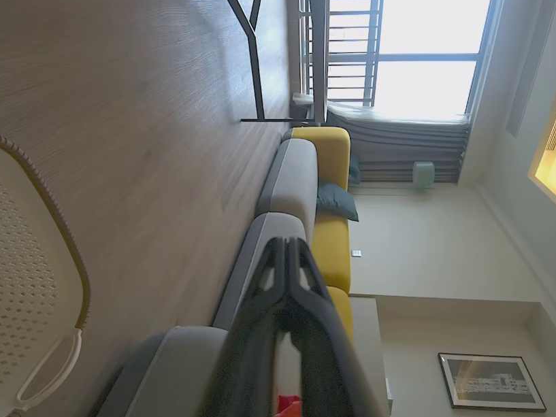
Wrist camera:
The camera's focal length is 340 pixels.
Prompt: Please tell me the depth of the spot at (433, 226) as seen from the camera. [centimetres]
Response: Roughly 335 centimetres from the viewpoint.

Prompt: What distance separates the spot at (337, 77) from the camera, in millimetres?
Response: The depth is 3728 millimetres.

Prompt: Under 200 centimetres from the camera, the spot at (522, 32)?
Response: no

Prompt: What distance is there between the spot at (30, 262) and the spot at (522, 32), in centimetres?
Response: Approximately 405 centimetres.

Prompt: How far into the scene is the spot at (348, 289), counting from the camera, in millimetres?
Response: 2422 millimetres, roughly.

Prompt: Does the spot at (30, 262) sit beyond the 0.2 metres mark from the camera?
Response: yes

